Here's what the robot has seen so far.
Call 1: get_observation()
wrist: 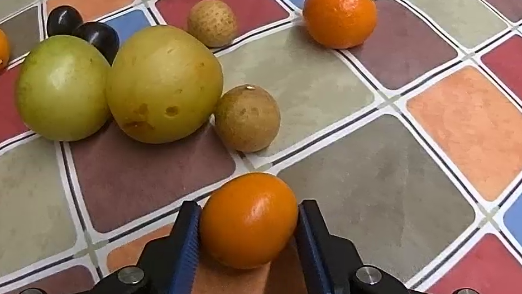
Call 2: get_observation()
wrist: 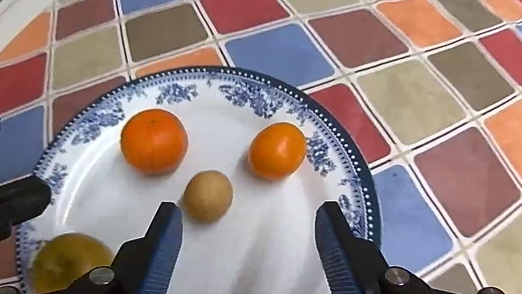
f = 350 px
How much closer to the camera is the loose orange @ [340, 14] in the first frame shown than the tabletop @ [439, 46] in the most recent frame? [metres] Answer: 0.108
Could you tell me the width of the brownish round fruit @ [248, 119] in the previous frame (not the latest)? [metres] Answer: 0.026
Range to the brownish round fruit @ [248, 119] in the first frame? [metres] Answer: 0.132
